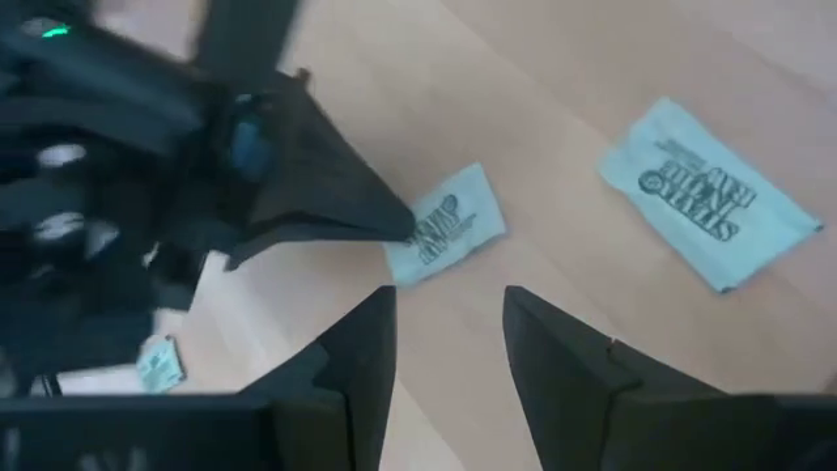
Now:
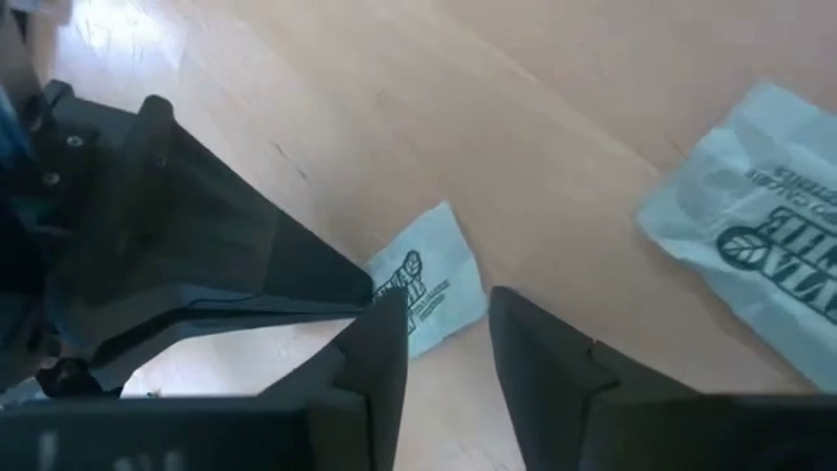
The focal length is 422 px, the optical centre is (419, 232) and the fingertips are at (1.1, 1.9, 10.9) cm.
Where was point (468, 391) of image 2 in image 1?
[484, 295]
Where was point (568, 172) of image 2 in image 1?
[557, 141]
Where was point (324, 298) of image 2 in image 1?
[381, 227]
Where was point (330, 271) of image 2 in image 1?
[388, 210]
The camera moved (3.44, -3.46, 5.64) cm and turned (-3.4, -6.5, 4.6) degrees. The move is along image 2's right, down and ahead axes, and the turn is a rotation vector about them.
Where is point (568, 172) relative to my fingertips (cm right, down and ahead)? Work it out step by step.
Match in image 1: (557, 141)
Lens distortion: small
With the camera's turn undone = (557, 141) rotated by (3.4, 6.5, -4.6) degrees = (606, 96)
Shift in y = 96 - 172 = -76 px
Pixels from centre = 96 - 232 = -136 px
Depth = (focal length × move down - pixels from centre × move ahead) / shift = (422 × (-3.46) - (-136) × 5.64) / (-76) = (-1460.12 - (-767.04)) / (-76) = -693.08 / (-76) = 9.1 cm
Right of the camera = (x - centre x) × depth / focal length = (568 - 419) × 9.1 / 422 = 3.2 cm
Down from the camera = (y - centre y) × depth / focal length = (172 - 232) × 9.1 / 422 = -1.3 cm
From the fingertips = (right, down, depth) - fingertips = (3.2, -1.3, 9.1) - (1.1, 1.9, 10.9) = (2.1, -3.2, -1.8) cm
Would closing now pinch that exact spot? no
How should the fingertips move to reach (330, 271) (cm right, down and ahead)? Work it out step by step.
Match in image 1: (388, 210)
Lens distortion: small
With the camera's turn undone = (388, 210) rotated by (3.4, 6.5, -4.6) degrees = (433, 186)
Shift in x = 433 - 330 = 103 px
Pixels from centre = 433 - 419 = 14 px
Depth = (focal length × move right - pixels from centre × move ahead) / shift = (422 × 3.44 - 14 × 5.64) / 103 = (1451.68 - 78.96) / 103 = 1372.72 / 103 = 13.3 cm
Right of the camera = (x - centre x) × depth / focal length = (330 - 419) × 13.3 / 422 = -2.8 cm
Down from the camera = (y - centre y) × depth / focal length = (271 - 232) × 13.3 / 422 = 1.2 cm
From the fingertips = (right, down, depth) - fingertips = (-2.8, 1.2, 13.3) - (1.1, 1.9, 10.9) = (-3.9, -0.7, 2.4) cm
Would closing now pinch that exact spot? no
